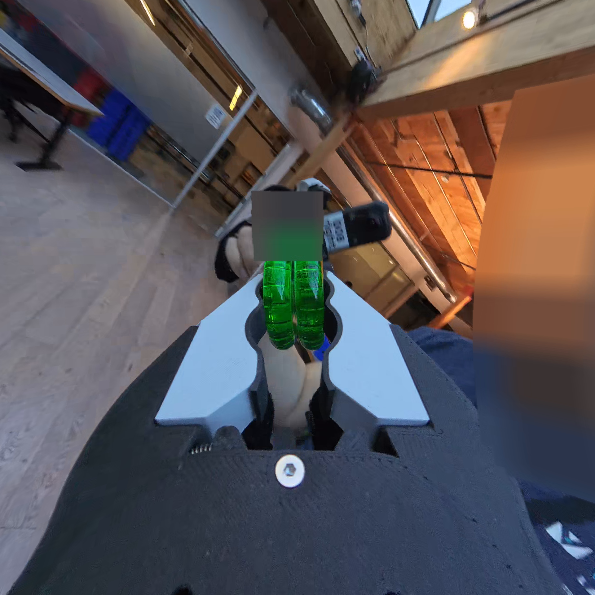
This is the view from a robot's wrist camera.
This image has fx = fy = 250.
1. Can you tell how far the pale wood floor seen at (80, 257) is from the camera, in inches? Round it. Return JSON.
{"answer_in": 76}
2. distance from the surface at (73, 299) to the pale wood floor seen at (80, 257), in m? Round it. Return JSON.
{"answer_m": 0.50}
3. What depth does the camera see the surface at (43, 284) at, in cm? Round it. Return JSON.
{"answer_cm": 153}
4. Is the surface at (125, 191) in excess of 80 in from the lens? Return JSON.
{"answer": true}
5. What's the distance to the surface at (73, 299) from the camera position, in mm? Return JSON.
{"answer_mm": 1608}
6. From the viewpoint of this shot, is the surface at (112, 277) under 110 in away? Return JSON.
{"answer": true}
